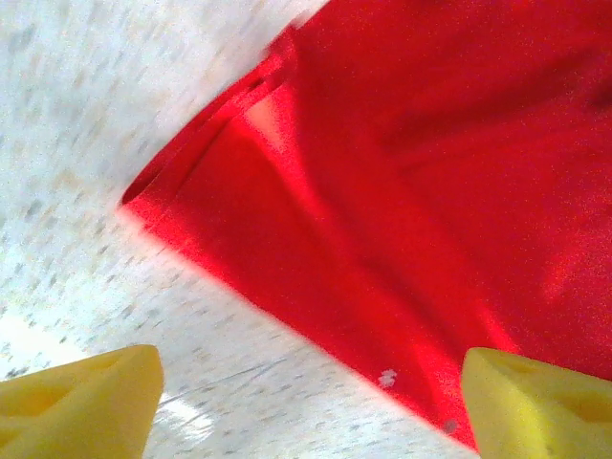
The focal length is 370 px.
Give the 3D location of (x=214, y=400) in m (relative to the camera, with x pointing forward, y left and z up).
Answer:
(0.183, 0.045, -0.085)

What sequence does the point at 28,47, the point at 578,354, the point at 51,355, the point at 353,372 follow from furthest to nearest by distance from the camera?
the point at 578,354 > the point at 353,372 > the point at 51,355 > the point at 28,47

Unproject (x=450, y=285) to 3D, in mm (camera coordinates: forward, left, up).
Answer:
(233, -91, -35)

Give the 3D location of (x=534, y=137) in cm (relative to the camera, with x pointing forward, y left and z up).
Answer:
(23.0, -14.2, 5.7)

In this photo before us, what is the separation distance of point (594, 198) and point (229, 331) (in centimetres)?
28.2

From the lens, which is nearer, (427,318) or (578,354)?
(427,318)

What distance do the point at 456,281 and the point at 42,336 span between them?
8.56 inches

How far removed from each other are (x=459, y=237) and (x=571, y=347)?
7.99 inches

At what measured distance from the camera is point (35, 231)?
13.1 centimetres

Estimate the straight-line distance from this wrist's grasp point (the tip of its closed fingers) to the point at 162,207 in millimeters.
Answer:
88

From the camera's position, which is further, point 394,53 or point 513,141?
point 513,141

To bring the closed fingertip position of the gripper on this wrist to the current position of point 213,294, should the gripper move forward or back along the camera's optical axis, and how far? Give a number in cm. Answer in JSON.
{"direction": "forward", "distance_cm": 7.5}

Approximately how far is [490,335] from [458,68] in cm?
18.0

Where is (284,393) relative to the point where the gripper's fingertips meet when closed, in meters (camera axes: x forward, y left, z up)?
(0.109, 0.013, -0.055)

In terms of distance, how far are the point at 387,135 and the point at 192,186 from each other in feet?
0.321

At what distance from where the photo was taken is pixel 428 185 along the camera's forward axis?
0.667 feet

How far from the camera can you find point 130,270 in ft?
0.489

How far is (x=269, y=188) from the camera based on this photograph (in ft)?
0.540

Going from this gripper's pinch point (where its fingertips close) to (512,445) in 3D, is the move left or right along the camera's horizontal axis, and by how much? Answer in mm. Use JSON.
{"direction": "right", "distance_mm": 39}

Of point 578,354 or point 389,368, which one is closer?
point 389,368

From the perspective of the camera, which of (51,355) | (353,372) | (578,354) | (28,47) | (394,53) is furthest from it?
(578,354)

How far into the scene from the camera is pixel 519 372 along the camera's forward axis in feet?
0.245

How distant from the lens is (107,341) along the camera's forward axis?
152 mm

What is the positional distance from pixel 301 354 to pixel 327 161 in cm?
10.3

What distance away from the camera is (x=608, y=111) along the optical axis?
254mm

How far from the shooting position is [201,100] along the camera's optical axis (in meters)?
0.144

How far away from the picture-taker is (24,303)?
0.135 m
